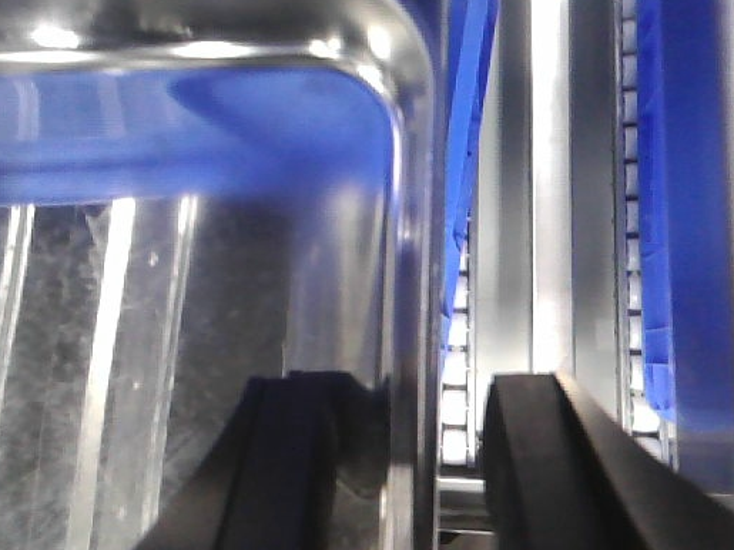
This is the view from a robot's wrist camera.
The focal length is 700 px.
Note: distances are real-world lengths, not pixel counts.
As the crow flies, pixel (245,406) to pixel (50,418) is 11.1 centimetres.
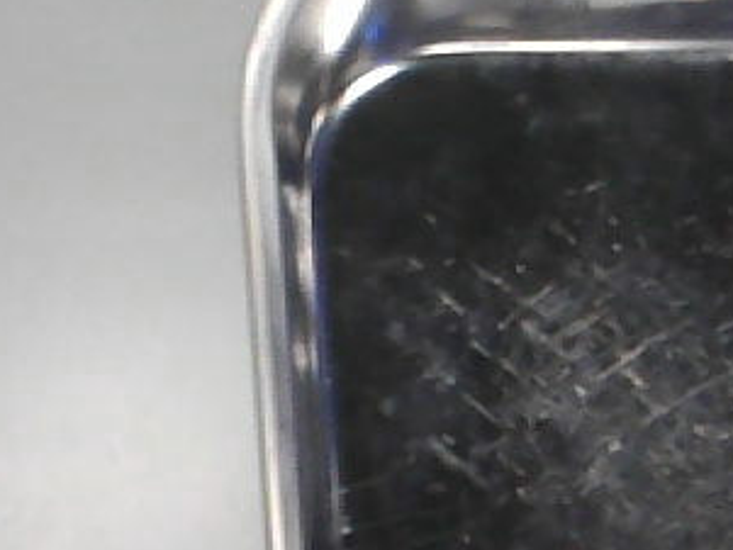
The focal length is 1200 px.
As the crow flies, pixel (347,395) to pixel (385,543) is 2.0 centimetres.
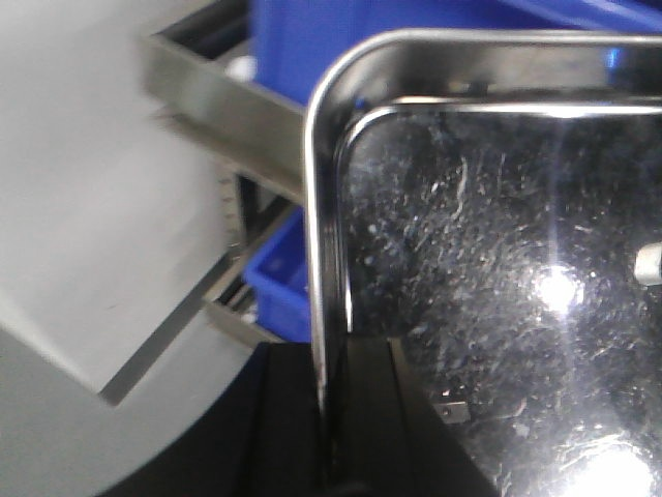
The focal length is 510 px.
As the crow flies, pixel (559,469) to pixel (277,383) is 10.8 centimetres.
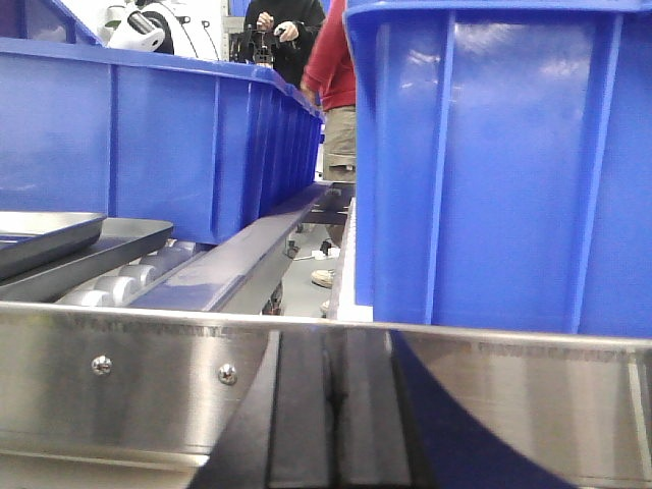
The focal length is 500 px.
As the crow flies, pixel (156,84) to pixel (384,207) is 31.1 centimetres.
